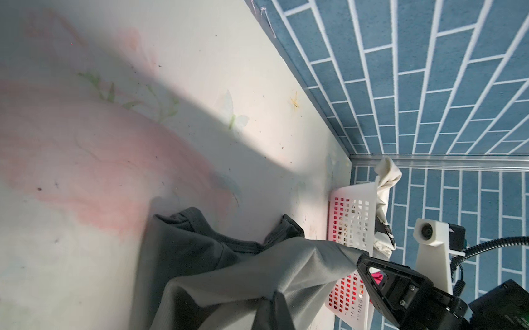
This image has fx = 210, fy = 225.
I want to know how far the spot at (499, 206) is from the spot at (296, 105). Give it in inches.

25.4 in

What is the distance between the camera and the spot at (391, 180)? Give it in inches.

18.5 in

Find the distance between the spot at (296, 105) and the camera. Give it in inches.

13.5 in

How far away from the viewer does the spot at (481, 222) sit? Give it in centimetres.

54.9 cm

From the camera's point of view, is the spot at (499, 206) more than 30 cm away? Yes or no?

yes

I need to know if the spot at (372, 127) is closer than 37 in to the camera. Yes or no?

yes

